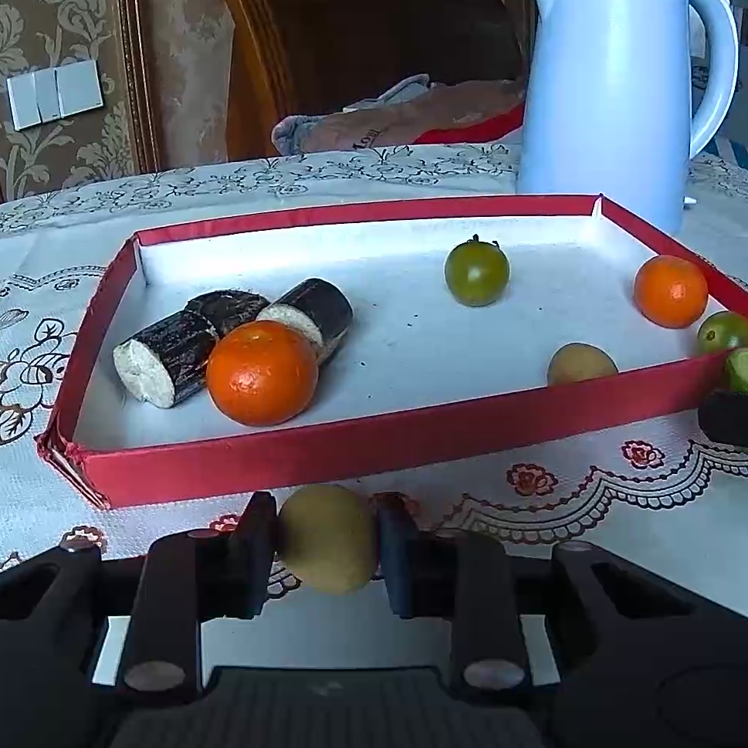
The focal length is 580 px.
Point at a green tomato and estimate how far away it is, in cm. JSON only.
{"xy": [475, 270], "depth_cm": 28.4}
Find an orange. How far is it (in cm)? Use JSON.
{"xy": [264, 367], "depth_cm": 21.2}
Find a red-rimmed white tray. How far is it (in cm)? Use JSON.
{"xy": [428, 378], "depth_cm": 25.1}
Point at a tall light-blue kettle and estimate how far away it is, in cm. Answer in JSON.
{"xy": [611, 123], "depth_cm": 36.7}
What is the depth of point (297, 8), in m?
1.150
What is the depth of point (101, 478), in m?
0.177
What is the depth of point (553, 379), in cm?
22.1
